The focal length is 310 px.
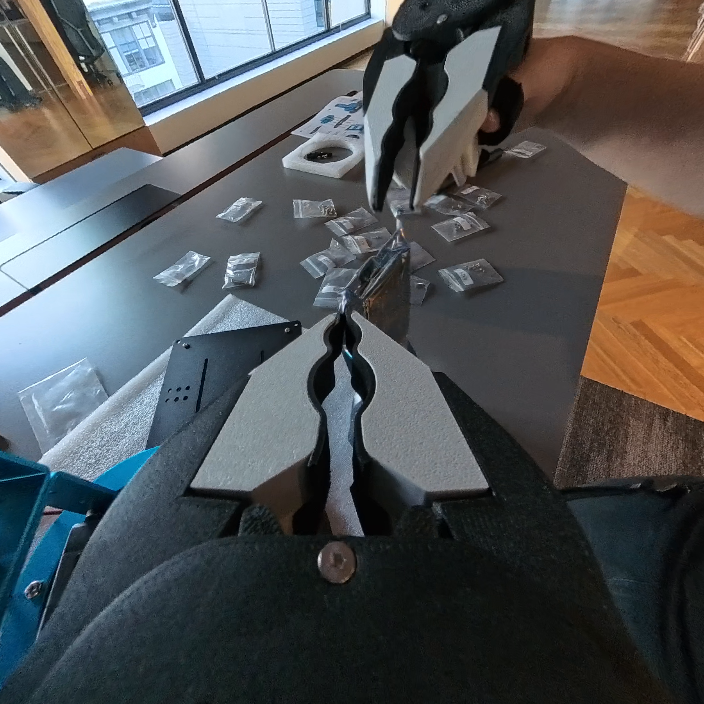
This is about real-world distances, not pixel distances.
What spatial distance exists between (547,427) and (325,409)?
0.179m

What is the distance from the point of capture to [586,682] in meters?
0.041

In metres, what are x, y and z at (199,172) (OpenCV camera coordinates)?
(-0.276, -0.326, 0.554)

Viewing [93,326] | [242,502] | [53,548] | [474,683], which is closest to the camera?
[474,683]

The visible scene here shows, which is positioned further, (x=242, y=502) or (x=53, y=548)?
(x=53, y=548)

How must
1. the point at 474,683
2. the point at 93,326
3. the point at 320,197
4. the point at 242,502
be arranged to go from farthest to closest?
the point at 320,197 > the point at 93,326 > the point at 242,502 > the point at 474,683

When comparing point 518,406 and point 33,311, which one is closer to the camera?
point 518,406

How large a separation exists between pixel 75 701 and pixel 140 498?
0.097ft

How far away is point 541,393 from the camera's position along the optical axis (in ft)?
0.887

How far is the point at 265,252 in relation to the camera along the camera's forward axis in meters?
0.406

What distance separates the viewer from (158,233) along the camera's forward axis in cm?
44.9

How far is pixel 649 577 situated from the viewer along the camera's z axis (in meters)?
0.360

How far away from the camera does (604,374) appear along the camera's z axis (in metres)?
1.436

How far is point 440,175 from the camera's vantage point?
0.163 meters

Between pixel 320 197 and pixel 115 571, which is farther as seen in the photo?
pixel 320 197

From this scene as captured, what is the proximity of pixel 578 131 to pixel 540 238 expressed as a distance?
0.543 ft

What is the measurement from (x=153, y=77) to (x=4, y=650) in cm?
434.2

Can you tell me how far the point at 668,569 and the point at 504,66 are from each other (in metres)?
0.488

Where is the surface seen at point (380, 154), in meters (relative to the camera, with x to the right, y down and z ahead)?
(0.016, -0.111, 0.174)

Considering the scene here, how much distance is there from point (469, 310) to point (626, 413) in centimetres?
144.1

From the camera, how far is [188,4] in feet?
9.598

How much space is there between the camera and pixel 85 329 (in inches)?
13.58

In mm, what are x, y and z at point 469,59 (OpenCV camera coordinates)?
(62, -155, 163)
